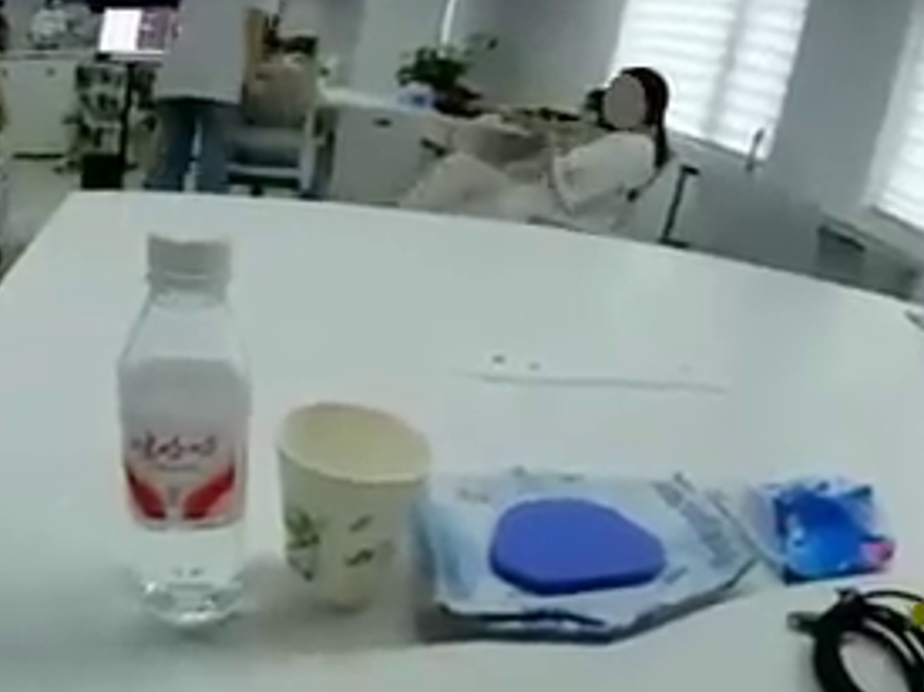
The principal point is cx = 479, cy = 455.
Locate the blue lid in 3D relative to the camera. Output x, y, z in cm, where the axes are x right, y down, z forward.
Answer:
4.5, 6.2, 40.1
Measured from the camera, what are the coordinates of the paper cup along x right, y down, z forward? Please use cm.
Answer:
-5.5, 4.7, 31.4
